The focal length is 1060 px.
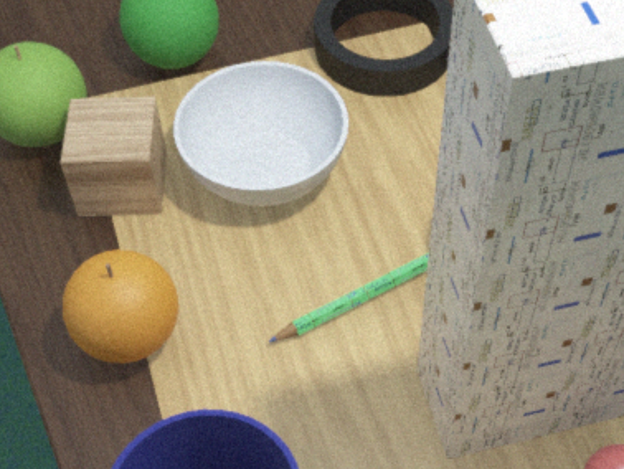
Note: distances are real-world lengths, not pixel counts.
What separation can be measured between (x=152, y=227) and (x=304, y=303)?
11.2cm

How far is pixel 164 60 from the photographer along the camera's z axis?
71.9 centimetres

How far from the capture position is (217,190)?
63.9 cm

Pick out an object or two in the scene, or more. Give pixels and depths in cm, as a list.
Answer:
- bowl (261,132): 70.5 cm
- ball (169,17): 70.0 cm
- pencil (352,299): 61.7 cm

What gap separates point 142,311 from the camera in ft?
1.864

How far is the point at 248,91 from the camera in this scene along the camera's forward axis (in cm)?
70.0

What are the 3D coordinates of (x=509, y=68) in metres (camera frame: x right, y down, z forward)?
(0.063, -0.053, 0.341)

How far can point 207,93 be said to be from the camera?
0.686m

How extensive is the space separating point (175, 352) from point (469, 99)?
0.284 m

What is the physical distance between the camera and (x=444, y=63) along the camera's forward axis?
732mm

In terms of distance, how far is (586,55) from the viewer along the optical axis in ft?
1.124

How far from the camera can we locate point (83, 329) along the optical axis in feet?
1.870

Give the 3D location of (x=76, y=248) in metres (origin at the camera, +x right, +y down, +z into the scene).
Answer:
(-0.145, 0.009, 0.659)
